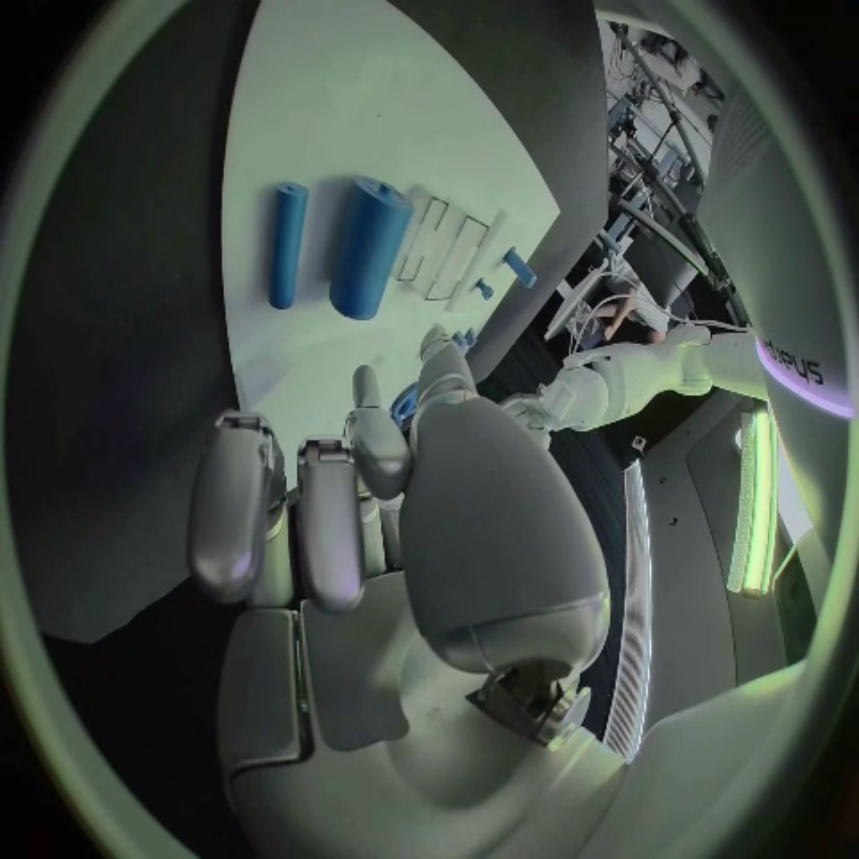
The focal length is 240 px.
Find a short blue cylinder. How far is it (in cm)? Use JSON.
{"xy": [376, 219], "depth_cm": 9.7}
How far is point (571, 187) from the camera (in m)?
0.236
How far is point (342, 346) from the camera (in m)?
0.192
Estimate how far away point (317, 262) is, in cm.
11.8
